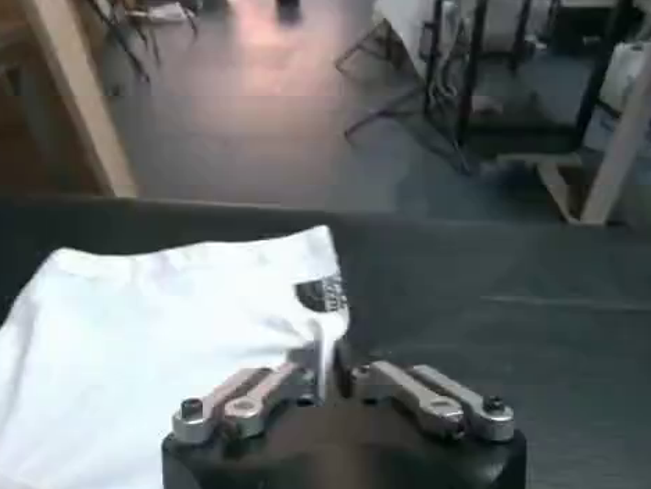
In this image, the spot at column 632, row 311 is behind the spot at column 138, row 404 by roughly 3.5 cm.
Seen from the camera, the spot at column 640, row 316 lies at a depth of 22.3 cm.
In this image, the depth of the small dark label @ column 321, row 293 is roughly 23.4 cm.
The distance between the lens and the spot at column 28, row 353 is 20.7 cm.
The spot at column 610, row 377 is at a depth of 19.9 cm.
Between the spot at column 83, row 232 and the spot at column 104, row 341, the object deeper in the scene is the spot at column 83, row 232.
